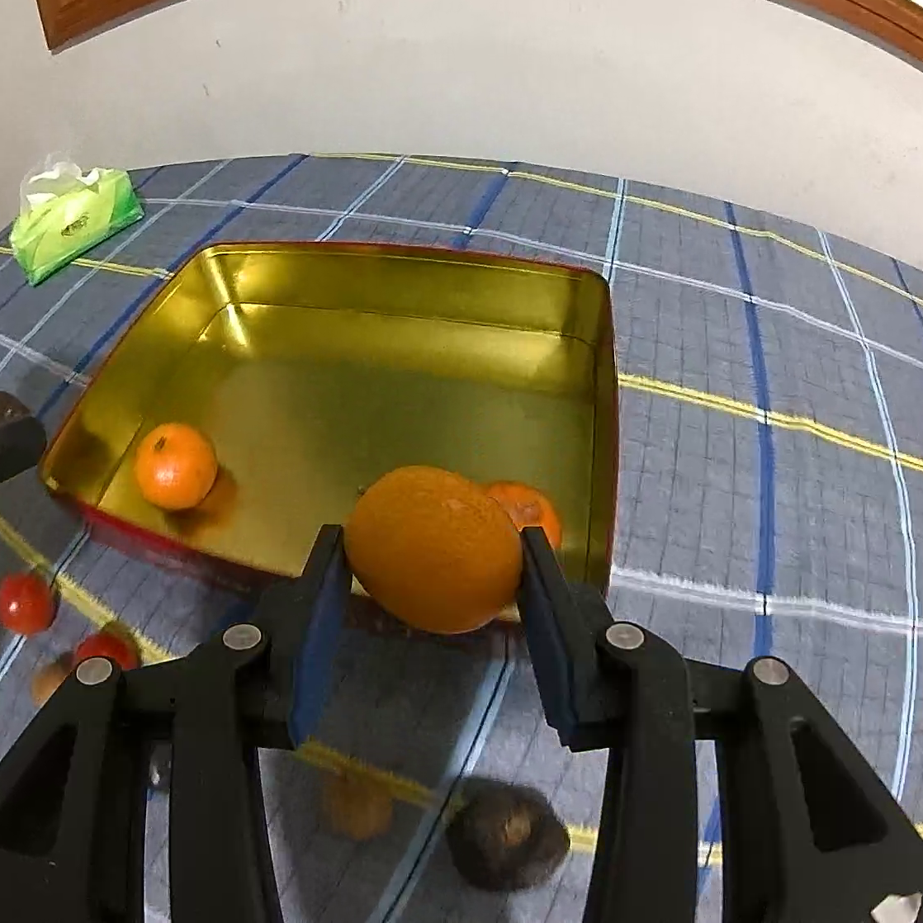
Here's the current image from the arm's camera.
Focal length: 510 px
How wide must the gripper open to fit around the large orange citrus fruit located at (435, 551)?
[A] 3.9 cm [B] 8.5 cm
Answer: [A] 3.9 cm
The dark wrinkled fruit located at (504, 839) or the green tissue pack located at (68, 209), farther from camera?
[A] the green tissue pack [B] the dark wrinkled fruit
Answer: [A] the green tissue pack
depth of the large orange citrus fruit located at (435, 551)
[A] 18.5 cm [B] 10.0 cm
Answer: [B] 10.0 cm
